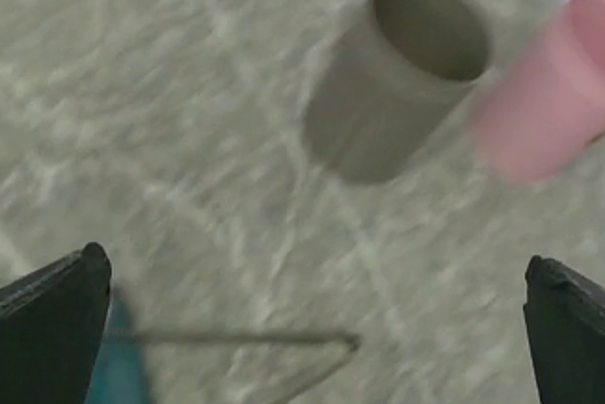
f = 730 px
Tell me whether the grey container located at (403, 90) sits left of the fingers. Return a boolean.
False
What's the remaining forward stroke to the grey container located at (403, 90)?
Something like 11.7 inches.
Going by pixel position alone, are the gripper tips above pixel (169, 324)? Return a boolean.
True.
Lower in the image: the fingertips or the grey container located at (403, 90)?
In the image, the fingertips appear lower than the grey container located at (403, 90).
